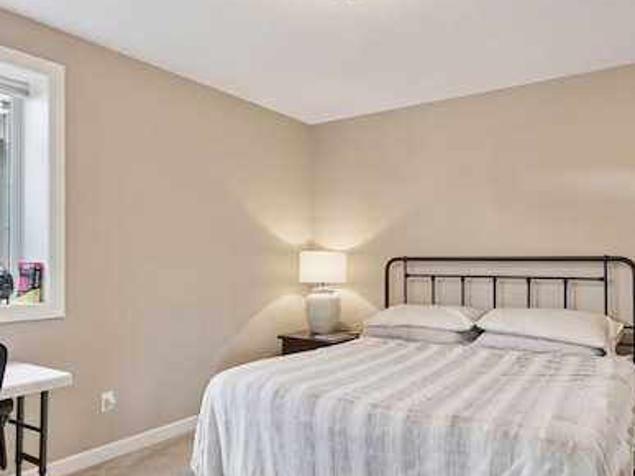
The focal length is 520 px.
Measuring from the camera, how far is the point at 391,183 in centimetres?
445

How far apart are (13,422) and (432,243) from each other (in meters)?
3.03

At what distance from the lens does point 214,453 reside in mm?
2500

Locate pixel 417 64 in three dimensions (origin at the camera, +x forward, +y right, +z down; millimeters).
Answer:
(3496, 680, -1157)

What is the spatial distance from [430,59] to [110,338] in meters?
2.71

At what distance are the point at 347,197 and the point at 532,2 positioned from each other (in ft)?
7.91

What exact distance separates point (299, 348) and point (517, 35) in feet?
8.77

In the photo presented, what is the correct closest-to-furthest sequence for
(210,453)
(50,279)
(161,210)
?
(210,453) → (50,279) → (161,210)

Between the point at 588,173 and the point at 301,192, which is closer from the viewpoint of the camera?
the point at 588,173

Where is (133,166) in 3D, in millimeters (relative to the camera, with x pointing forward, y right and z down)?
(3457, -1174, -452)

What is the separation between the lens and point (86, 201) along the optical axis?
3203mm

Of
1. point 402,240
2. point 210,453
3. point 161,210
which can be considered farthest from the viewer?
point 402,240

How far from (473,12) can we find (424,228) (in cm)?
187

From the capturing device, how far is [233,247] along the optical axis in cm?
413

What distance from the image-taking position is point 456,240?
4062 mm

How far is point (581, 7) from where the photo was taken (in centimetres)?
264

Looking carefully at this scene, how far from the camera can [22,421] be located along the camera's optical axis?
2.61m

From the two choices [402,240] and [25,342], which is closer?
[25,342]

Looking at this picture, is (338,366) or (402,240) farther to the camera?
(402,240)

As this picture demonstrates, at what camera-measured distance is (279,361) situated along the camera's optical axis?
282cm

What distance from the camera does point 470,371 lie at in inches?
104

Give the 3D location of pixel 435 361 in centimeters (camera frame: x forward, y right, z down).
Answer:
(290, 68, 72)

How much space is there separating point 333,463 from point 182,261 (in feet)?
6.84
